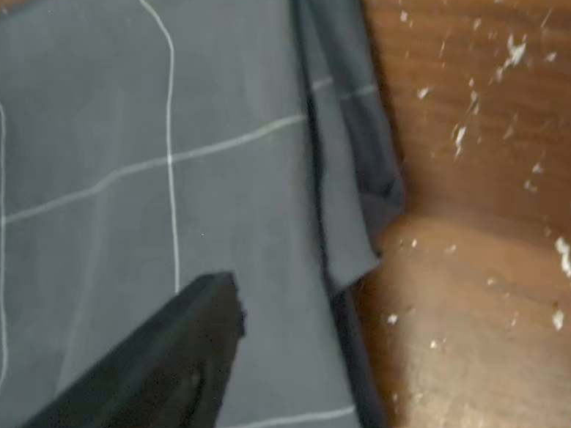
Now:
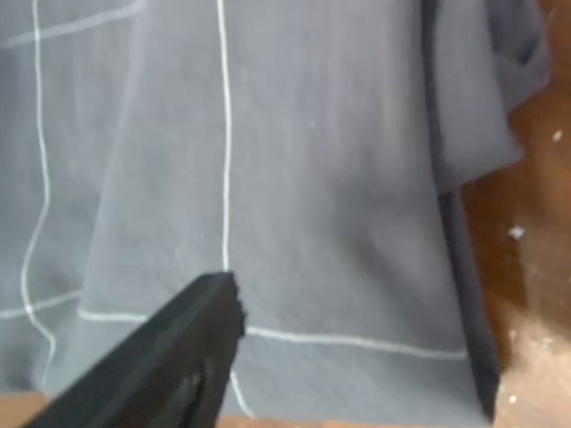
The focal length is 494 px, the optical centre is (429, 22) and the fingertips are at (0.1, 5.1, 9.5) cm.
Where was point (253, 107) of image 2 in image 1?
[196, 254]
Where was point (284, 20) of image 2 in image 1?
[220, 187]
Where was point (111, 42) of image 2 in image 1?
[74, 218]
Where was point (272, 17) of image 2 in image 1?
[211, 186]
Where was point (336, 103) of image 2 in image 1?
[259, 244]
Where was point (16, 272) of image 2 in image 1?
out of view
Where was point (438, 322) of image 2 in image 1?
[333, 388]
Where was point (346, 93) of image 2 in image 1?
[266, 235]
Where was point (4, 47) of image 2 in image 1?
out of view
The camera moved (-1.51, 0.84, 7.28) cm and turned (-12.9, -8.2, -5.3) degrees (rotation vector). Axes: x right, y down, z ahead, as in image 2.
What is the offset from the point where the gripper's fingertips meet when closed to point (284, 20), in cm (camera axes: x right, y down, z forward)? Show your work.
Same point in image 1: (220, 187)
Lens distortion: small, but non-square pixels can throw off triangulation
Depth ≈ 13.4 cm
Right of the camera = (x − centre x) × depth ÷ focal length = (284 − 429) × 13.4 ÷ 494 = -3.9 cm
Down from the camera = (y − centre y) × depth ÷ focal length = (20 − 22) × 13.4 ÷ 494 = -0.1 cm
Offset = (right, down, depth) − fingertips = (-3.9, -0.1, 13.4) − (0.1, 5.1, 9.5) = (-4.0, -5.2, 3.9) cm
Is that point where the fingertips would close? no
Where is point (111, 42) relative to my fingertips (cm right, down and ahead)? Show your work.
Same point in image 1: (74, 218)
Lens distortion: small
Without the rotation = (74, 218) rotated by (12.9, 8.2, 5.3) degrees = (177, 62)
Disparity in x = 177 − 111 = 66 px
Pixels from centre = 177 − 429 = -252 px
Depth = (focal length × move right − pixels from centre × move ahead) ÷ disparity = (494 × (-1.51) − (-252) × 7.28) ÷ 66 = (-745.94 − (-1834.56)) ÷ 66 = 1088.62 ÷ 66 = 16.5 cm
Right of the camera = (x − centre x) × depth ÷ focal length = (111 − 429) × 16.5 ÷ 494 = -10.6 cm
Down from the camera = (y − centre y) × depth ÷ focal length = (42 − 22) × 16.5 ÷ 494 = 0.7 cm
Offset = (right, down, depth) − fingertips = (-10.6, 0.7, 16.5) − (0.1, 5.1, 9.5) = (-10.7, -4.4, 7.0) cm
Is that point where the fingertips would close? no
